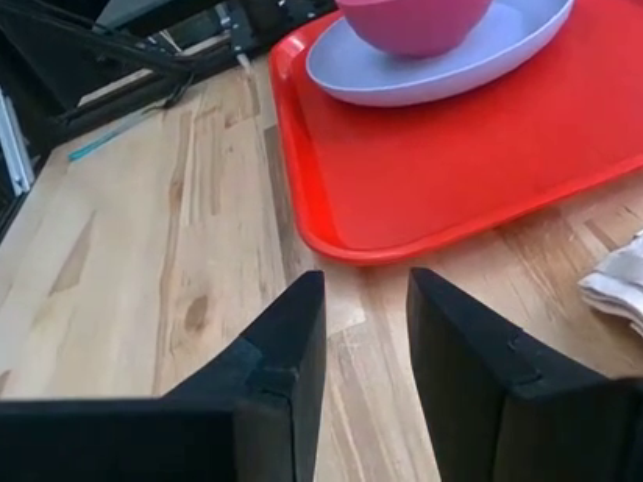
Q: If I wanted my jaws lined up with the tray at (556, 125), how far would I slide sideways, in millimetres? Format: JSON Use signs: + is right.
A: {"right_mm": 155}
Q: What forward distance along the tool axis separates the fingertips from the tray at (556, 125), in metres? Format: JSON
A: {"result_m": 0.253}
